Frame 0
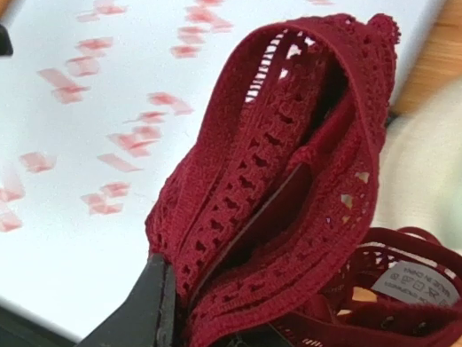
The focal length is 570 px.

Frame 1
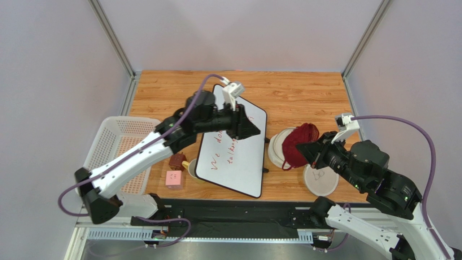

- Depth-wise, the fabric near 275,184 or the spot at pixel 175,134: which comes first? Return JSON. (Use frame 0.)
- {"estimate": "fabric near 275,184"}
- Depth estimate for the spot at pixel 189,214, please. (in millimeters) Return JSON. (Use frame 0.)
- {"estimate_mm": 111}
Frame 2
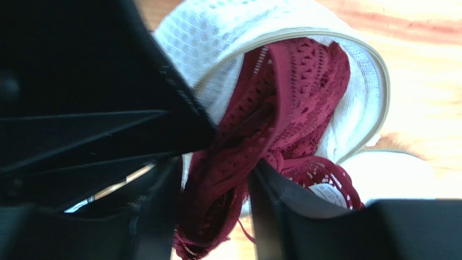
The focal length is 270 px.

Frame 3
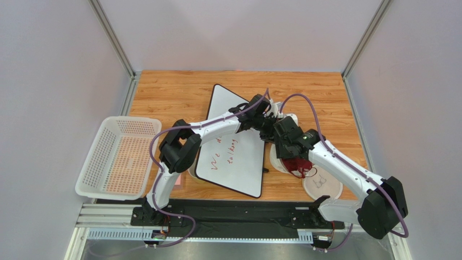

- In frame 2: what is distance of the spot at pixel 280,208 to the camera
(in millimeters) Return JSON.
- {"estimate_mm": 78}
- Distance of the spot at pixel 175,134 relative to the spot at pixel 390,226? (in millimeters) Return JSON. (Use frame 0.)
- {"estimate_mm": 171}
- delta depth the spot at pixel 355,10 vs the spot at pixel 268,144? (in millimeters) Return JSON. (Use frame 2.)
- {"estimate_mm": 121}
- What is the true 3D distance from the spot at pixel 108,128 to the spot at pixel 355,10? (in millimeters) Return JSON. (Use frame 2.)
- {"estimate_mm": 227}
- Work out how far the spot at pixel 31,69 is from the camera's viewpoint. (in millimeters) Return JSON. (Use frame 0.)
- {"estimate_mm": 425}
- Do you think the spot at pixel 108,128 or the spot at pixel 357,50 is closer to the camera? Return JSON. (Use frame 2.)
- {"estimate": "spot at pixel 108,128"}
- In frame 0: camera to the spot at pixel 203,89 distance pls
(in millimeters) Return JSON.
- {"estimate_mm": 447}
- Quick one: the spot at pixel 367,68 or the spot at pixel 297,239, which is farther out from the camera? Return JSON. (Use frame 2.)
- {"estimate": "spot at pixel 367,68"}
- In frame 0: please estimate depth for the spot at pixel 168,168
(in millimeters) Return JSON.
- {"estimate_mm": 437}
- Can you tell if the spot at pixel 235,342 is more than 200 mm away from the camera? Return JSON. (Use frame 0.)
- {"estimate": false}
